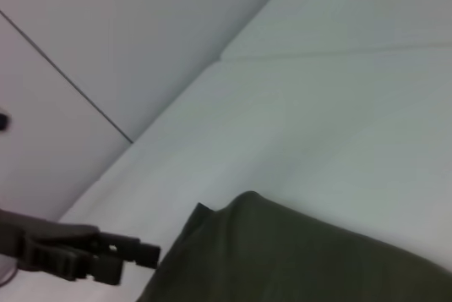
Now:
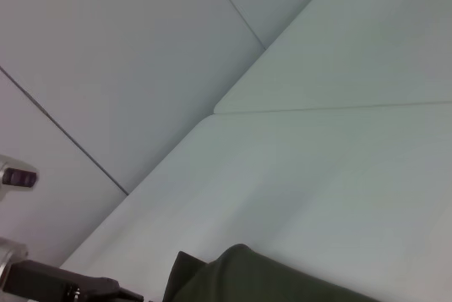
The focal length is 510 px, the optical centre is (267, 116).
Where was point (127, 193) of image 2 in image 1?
[131, 141]
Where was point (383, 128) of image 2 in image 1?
[403, 71]
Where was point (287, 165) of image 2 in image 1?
[299, 111]
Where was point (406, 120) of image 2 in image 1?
[430, 62]
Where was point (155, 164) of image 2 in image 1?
[160, 112]
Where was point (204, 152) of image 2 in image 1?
[210, 100]
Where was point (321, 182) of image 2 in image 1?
[336, 128]
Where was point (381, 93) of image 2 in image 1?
[401, 35]
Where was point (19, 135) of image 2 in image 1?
[18, 80]
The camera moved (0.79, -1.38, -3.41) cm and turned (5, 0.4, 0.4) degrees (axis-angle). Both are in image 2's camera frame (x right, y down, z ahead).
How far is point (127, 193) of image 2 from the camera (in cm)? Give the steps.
In image 1: (131, 141)
Lens distortion: small
Corrected for the turn = (131, 141) rotated by (-5, -0.4, -0.4) degrees = (126, 187)
Parallax in y = 187 - 193 = -6 px, too small to triangulate
Depth ≈ 88.4 cm
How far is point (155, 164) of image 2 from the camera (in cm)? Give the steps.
In image 1: (160, 112)
Lens distortion: small
Corrected for the turn = (160, 112) rotated by (-5, -0.4, -0.4) degrees = (156, 157)
Parallax in y = 157 - 164 = -7 px, too small to triangulate
Depth ≈ 91.3 cm
